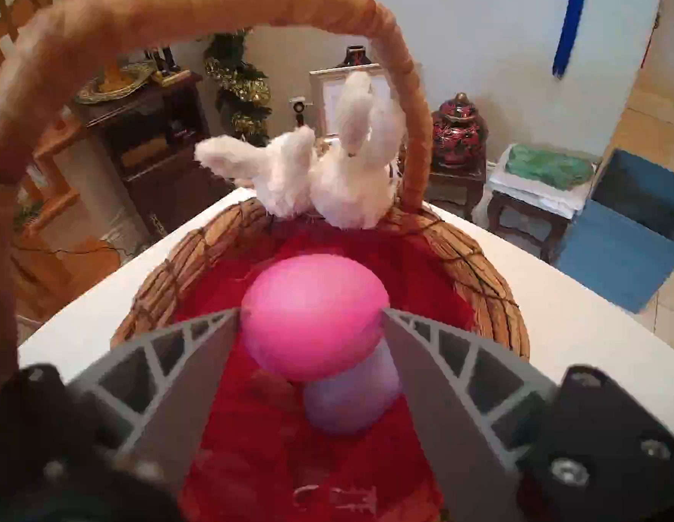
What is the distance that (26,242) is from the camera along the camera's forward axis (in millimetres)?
928

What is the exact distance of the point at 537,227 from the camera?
4.059 feet

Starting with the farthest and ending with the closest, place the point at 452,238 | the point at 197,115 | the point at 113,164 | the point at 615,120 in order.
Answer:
the point at 615,120
the point at 197,115
the point at 113,164
the point at 452,238

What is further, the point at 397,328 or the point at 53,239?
the point at 53,239

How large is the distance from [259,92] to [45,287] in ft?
3.028

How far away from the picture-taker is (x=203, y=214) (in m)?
0.441

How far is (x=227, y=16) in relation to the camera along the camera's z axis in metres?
0.066

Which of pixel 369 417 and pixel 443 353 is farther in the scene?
pixel 369 417

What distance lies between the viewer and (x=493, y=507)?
0.226ft

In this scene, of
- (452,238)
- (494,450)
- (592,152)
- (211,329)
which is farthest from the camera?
(592,152)

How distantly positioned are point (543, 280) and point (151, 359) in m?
0.366

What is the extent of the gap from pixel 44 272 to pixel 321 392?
48.28 inches

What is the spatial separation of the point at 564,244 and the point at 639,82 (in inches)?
64.20

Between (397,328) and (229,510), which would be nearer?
(397,328)

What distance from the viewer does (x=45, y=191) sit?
42.76 inches

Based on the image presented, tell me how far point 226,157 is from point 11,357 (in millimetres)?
159

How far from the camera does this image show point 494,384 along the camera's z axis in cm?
8.9

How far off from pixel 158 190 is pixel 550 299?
102.7cm

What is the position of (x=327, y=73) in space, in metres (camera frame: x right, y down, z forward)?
(-0.026, -0.631, 1.182)

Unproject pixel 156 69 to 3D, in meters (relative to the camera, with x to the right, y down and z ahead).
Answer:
(-0.501, -0.526, 0.916)

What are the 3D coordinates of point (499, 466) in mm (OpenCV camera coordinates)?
(30, 38, 68)

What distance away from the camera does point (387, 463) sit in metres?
0.162

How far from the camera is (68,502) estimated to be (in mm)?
45
